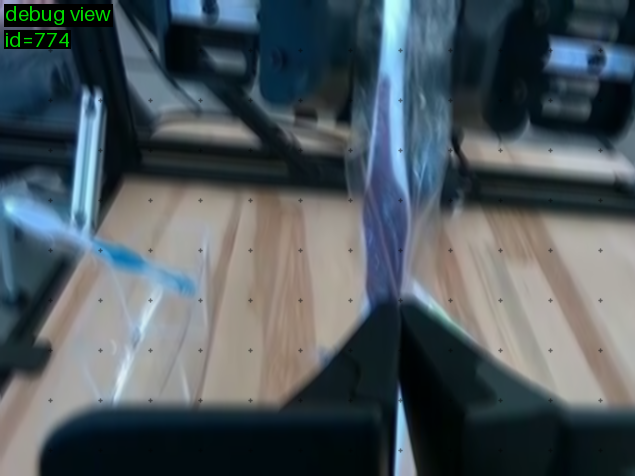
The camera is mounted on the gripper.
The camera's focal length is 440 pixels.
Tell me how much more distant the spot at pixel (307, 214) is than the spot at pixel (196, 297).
10.8 cm.

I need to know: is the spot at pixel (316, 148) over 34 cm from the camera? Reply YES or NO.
YES.

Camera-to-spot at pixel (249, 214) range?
52.8 cm.

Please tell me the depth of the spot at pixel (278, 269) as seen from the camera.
46.4 cm.

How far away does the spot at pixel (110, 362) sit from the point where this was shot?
37.2 cm.

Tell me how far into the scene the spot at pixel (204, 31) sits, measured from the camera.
16.5 cm.

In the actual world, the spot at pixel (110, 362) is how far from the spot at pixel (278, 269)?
17.1 cm.

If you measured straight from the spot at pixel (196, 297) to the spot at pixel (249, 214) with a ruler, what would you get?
13.4 cm.

